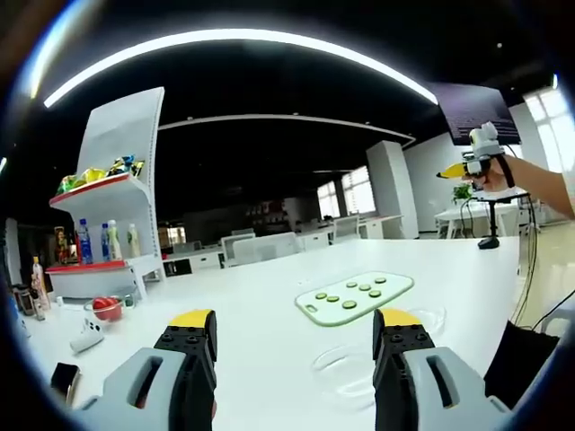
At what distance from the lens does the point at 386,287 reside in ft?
1.357

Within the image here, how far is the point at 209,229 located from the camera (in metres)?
3.921

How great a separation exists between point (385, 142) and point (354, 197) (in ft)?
6.358

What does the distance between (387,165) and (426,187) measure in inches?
51.93

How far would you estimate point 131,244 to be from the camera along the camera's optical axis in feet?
2.348

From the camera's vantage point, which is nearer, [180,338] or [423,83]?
[180,338]

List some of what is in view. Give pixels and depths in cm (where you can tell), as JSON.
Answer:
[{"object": "clear petri dish", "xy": [359, 364]}, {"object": "table", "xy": [260, 296], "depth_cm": 54.2}]

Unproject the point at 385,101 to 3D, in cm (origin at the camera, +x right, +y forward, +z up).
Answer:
(170.8, 270.9, 217.3)

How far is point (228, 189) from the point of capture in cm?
420.6

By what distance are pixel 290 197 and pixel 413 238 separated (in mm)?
3251

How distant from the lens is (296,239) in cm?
131.1

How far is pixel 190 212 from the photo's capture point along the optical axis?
383.3 centimetres

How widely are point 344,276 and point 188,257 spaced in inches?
88.75

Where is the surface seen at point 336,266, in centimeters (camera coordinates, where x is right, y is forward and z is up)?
(17.7, 75.1, -19.5)

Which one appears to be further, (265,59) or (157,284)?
(265,59)

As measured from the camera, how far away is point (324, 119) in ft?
9.794

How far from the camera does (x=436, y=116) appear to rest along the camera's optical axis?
299.8 cm

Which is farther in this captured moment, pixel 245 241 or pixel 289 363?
pixel 245 241
